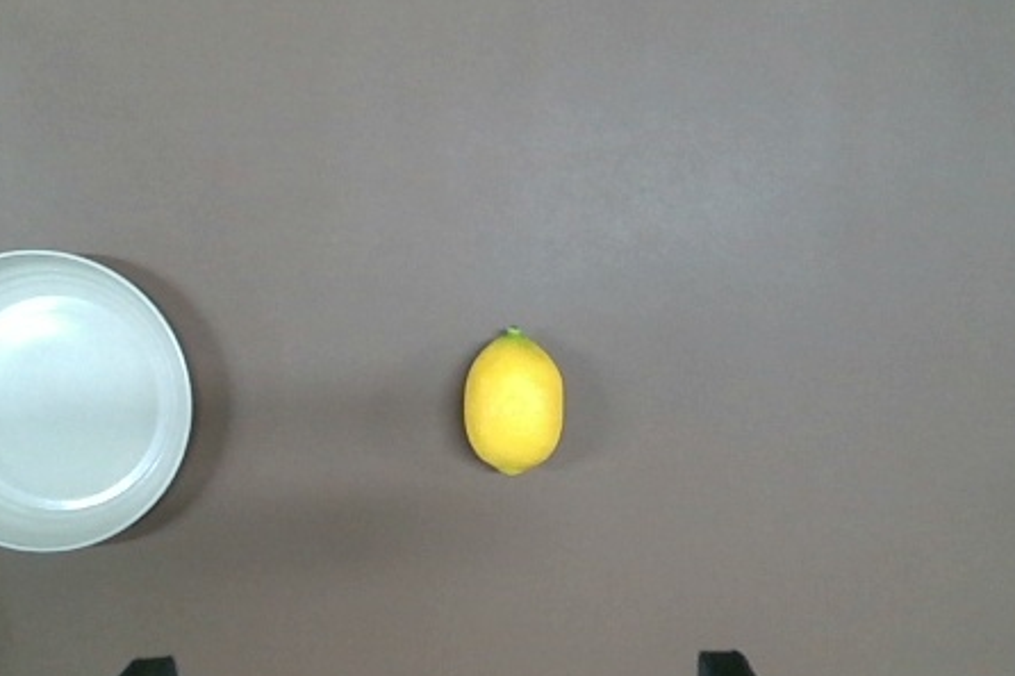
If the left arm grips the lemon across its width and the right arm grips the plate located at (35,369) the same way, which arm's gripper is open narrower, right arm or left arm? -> Left arm.
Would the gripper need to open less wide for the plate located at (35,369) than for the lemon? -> No.
